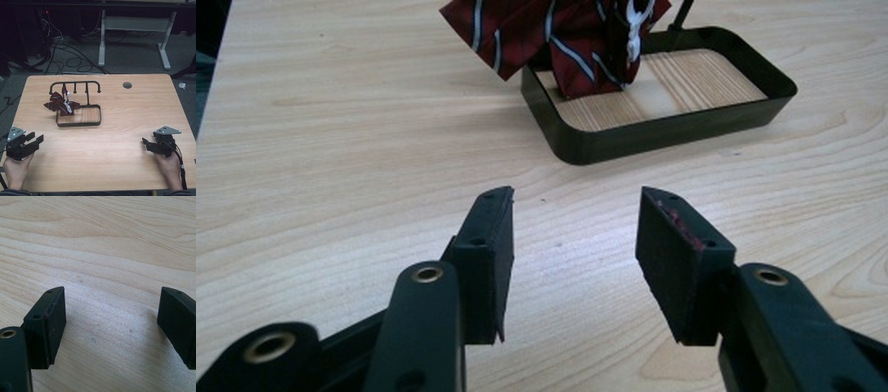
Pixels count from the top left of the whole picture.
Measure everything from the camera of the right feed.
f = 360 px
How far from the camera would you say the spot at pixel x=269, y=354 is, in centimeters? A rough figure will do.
5 cm
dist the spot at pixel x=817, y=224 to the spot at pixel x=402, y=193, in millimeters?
262 mm
